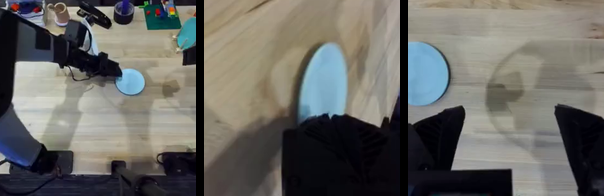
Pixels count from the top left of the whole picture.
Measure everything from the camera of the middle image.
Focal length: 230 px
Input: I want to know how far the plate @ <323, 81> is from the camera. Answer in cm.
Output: Roughly 24.4 centimeters
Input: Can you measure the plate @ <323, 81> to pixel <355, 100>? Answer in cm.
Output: Roughly 14.5 centimeters
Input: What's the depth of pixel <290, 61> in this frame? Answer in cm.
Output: Roughly 19.5 centimeters
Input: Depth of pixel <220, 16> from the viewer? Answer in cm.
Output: Roughly 12.6 centimeters
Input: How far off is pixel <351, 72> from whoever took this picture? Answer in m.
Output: Roughly 0.339 meters
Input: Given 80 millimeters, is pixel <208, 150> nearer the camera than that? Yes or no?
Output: No
